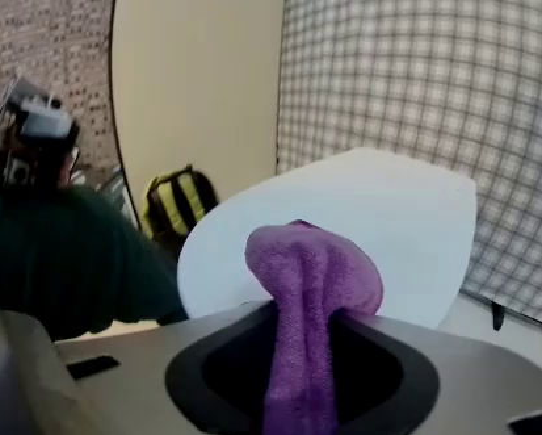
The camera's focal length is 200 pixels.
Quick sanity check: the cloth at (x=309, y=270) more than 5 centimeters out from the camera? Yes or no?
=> yes
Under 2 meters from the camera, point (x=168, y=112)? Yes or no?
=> yes
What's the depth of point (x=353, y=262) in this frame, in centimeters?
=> Close to 10.2 centimeters.
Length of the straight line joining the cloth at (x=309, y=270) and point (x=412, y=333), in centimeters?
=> About 5.6 centimeters apart.
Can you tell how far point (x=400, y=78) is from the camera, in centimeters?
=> About 52.7 centimeters from the camera.
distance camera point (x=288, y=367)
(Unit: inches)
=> Roughly 3.3 inches.
